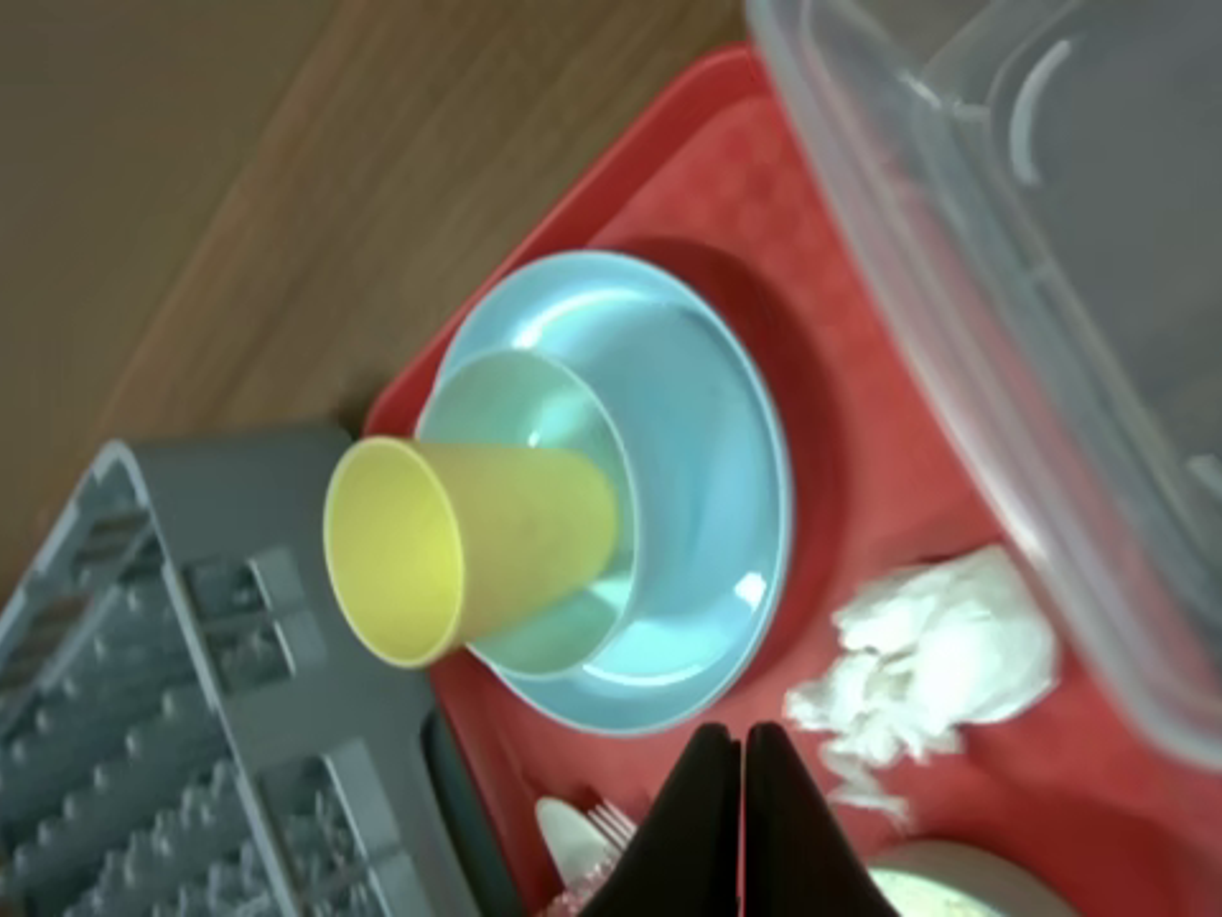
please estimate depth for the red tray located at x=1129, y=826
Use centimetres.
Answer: approximately 24.0cm
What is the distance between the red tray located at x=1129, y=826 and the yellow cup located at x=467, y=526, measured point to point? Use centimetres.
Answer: approximately 21.6cm
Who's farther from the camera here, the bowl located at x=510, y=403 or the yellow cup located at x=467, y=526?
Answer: the bowl
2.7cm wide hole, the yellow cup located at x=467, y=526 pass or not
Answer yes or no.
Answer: no
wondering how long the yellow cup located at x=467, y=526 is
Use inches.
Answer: approximately 3.8in
